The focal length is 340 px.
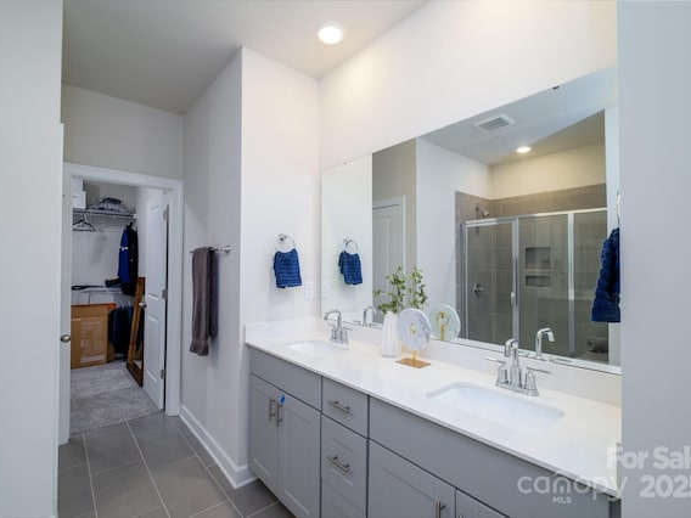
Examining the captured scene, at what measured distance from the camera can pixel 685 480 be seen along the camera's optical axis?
2.05ft

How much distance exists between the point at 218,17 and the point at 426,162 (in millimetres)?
1436

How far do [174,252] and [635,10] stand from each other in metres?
3.15

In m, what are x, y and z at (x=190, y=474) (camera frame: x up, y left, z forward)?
(-1.40, 1.01, 2.21)

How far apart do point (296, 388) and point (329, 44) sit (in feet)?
6.76

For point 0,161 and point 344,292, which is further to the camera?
point 344,292

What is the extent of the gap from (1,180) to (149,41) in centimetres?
124

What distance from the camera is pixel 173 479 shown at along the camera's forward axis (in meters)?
2.16

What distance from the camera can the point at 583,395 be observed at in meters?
1.27

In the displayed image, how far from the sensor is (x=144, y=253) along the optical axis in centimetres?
411

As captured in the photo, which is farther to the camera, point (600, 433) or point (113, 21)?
point (113, 21)

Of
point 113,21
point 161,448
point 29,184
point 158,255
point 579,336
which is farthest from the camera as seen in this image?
point 158,255

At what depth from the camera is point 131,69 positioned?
2.42m

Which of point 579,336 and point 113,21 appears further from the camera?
point 113,21

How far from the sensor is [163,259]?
3.13 metres

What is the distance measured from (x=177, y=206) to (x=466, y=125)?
2.53 metres

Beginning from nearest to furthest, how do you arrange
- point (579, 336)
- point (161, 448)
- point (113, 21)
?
point (579, 336), point (113, 21), point (161, 448)

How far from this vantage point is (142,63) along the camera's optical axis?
2359 mm

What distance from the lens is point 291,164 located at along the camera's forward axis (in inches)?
94.2

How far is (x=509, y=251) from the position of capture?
5.06ft

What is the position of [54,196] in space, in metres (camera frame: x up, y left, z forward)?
(0.30, 1.39, 1.62)

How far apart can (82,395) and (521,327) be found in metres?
4.10

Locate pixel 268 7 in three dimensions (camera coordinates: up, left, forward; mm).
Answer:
(1369, 421, 1856)
